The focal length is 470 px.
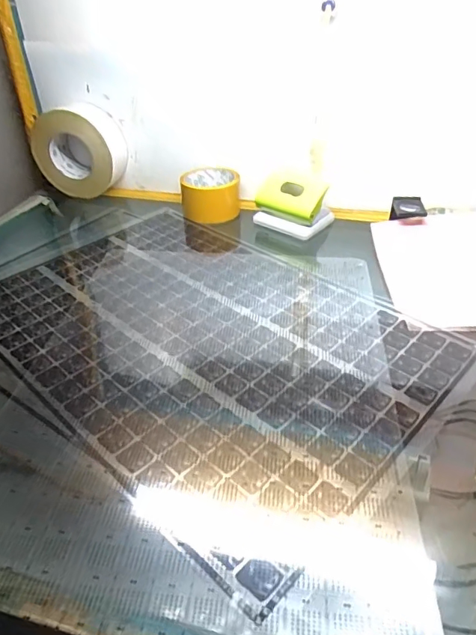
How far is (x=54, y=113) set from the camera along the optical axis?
0.761 m

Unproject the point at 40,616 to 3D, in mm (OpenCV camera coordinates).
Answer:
(-126, 192, 303)

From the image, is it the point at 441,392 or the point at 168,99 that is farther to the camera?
the point at 168,99

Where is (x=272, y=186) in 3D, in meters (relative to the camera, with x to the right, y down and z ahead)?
(0.051, -0.196, 0.712)

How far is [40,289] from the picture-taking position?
1.974 ft

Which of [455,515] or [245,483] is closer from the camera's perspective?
[245,483]

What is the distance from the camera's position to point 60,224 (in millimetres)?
898

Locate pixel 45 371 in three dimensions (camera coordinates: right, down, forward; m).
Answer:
(-0.197, 0.055, 0.483)

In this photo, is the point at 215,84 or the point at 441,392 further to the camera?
the point at 215,84

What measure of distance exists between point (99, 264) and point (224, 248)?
0.578 feet

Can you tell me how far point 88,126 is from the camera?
755 mm

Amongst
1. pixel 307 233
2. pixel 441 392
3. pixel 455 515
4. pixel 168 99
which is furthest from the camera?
pixel 168 99

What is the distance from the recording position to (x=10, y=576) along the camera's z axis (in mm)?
320

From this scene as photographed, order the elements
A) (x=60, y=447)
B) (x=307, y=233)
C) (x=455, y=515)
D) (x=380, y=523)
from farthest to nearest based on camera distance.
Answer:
(x=307, y=233) → (x=455, y=515) → (x=60, y=447) → (x=380, y=523)

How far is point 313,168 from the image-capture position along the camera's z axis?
0.735 m

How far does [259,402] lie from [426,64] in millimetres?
689

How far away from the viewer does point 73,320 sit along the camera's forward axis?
55.2 centimetres

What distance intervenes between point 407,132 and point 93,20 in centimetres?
56.9

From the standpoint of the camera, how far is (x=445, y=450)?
599mm

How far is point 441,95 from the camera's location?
31.38 inches

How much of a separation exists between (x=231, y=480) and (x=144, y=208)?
2.039 feet

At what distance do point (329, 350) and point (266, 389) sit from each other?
87 millimetres

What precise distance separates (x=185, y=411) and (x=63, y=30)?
701 mm
